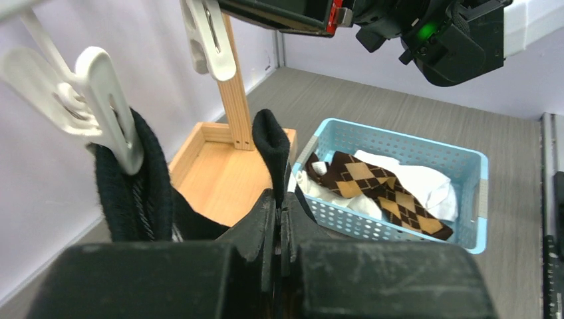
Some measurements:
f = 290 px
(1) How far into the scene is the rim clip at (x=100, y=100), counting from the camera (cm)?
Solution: 9.4
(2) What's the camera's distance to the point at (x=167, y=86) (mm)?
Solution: 626
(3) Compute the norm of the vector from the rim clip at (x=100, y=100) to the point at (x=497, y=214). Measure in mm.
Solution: 605
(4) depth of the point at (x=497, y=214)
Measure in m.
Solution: 0.497
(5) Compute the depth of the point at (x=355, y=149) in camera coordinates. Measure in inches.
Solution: 24.0
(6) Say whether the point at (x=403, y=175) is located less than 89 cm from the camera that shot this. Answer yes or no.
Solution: Yes.
